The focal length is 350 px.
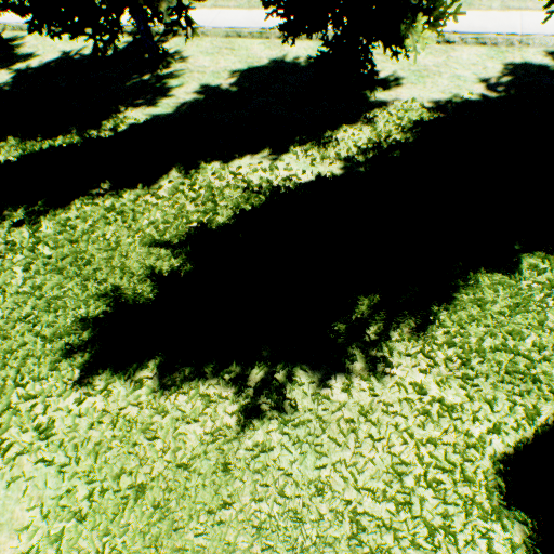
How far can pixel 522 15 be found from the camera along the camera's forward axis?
8.50m

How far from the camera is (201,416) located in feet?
10.9

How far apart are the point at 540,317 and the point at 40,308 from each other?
18.9ft

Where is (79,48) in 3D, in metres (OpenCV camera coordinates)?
(-5.90, -6.81, 11.00)

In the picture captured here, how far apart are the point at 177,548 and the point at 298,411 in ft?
4.70

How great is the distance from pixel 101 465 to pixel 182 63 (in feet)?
32.3

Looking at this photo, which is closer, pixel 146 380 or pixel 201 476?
pixel 201 476

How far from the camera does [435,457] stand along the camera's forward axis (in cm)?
281

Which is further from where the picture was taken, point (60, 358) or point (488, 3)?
point (488, 3)

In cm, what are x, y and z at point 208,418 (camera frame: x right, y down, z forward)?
(-67, 138, 331)

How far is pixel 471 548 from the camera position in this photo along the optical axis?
2.43 meters

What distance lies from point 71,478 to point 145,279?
2334 mm

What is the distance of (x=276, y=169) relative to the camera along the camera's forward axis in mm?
6061

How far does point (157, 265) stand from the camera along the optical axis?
4670mm

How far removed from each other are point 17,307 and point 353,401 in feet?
13.7

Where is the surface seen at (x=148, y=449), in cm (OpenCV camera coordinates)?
(-118, 160, 313)

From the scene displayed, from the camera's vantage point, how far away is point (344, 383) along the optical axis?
3.36m

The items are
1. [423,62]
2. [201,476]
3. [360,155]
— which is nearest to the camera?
[201,476]

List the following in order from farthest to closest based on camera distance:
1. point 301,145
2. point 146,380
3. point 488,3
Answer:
1. point 488,3
2. point 301,145
3. point 146,380

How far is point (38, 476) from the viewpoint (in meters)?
3.08

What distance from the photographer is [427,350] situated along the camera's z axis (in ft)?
11.6

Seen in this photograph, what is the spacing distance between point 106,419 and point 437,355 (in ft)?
11.1

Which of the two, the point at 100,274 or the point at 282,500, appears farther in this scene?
the point at 100,274
